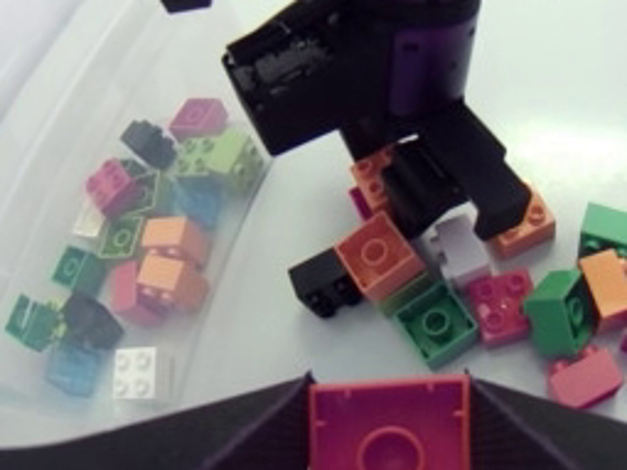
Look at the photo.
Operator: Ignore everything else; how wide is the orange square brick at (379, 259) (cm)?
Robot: approx. 3.2 cm
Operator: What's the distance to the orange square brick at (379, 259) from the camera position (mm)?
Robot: approx. 281 mm
